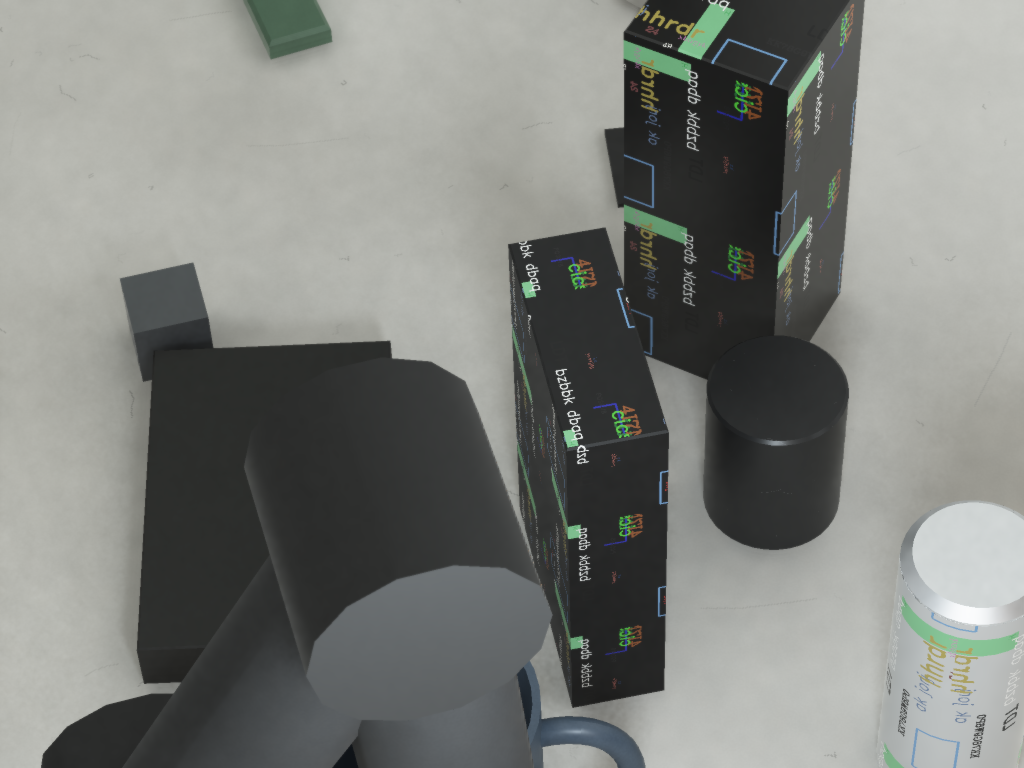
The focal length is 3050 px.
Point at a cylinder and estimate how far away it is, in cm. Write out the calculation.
Pixel: (774, 441)
Edge pixels: (763, 548), (782, 336)
Size in pixels = sqrt((782 - 763)^2 + (548 - 336)^2) = 213 px
Physical size: about 8.6 cm
Depth = focal length * physical size / size in pixels = 3050 * 8.6 / 213 = 123.1 cm
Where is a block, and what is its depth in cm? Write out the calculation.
Pixel: (165, 313)
Edge pixels: (130, 330), (206, 311)
Size in pixels = sqrt((206 - 130)^2 + (330 - 311)^2) = 78 px
Physical size: about 3.3 cm
Depth = focal length * physical size / size in pixels = 3050 * 3.3 / 78 = 129.0 cm
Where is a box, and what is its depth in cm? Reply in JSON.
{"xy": [736, 170], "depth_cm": 116.9}
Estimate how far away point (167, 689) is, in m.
1.186
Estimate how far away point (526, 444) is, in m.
1.168
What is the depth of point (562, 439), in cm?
105.3
